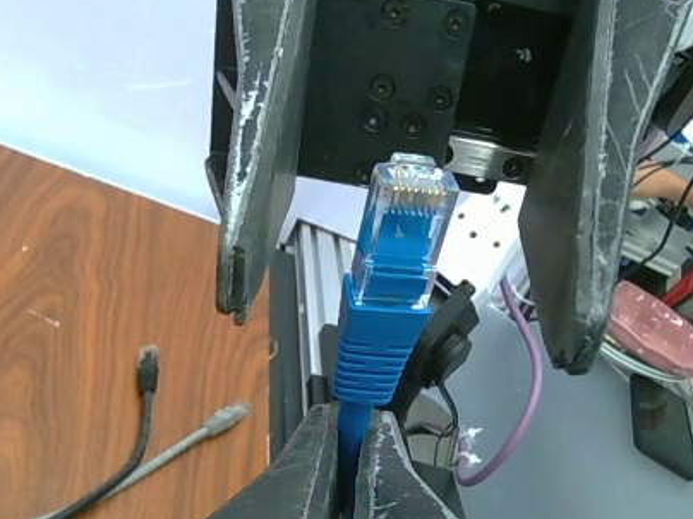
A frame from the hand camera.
Input: How far from the camera would you say the surface at [421, 262] is? Round it. Use a full sentence.
Output: The surface at [421, 262] has a depth from the camera of 10cm.
Input: What distance is the surface at [409, 429] from the camera at? Round it. Use a full sentence.
Output: The scene depth at the surface at [409, 429] is 54cm.
Input: distance between the surface at [218, 377] and the surface at [421, 262]? Round it. Use a full sentence.
Output: The Euclidean distance from the surface at [218, 377] to the surface at [421, 262] measures 45cm.
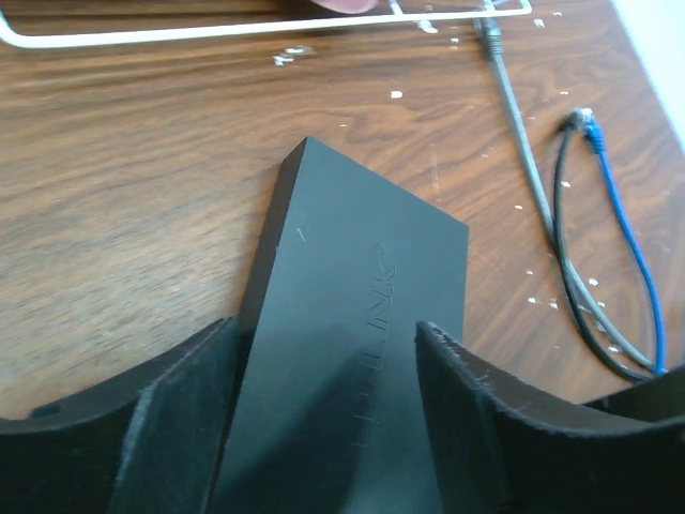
Input: How far from the camera would you say the surface at [550, 108] is? Round it. Use a full sentence.
Output: The surface at [550, 108] has a depth from the camera of 37cm.
Input: What distance is the surface at [146, 438] from the camera at? Round it. Use a full sentence.
Output: The scene depth at the surface at [146, 438] is 8cm.
Input: distance between the surface at [550, 108] and the surface at [518, 337]? Round it. Use a full sentence.
Output: The Euclidean distance from the surface at [550, 108] to the surface at [518, 337] measures 23cm.
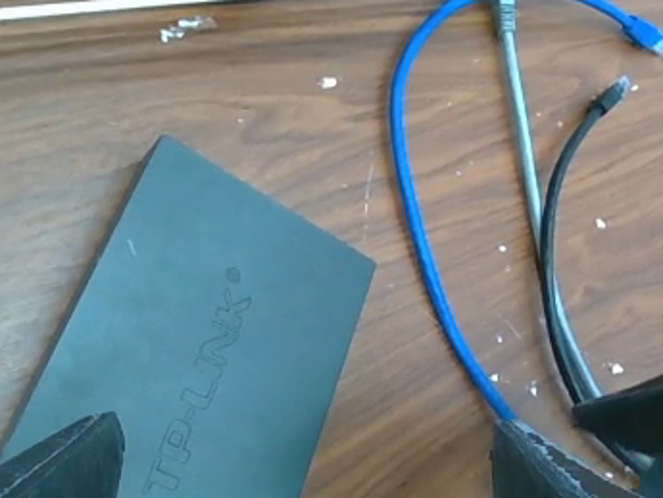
Input: How far from the camera would you say the surface at [366, 170] is? Round it. Use a full sentence.
Output: The surface at [366, 170] has a depth from the camera of 35cm.
Input: What distance is the surface at [627, 354] from the camera at? Round it. Use a full sentence.
Output: The scene depth at the surface at [627, 354] is 41cm.
Input: distance between the surface at [627, 354] and the surface at [573, 454]? Round it. Use a full sentence.
Output: The Euclidean distance from the surface at [627, 354] to the surface at [573, 454] measures 7cm.
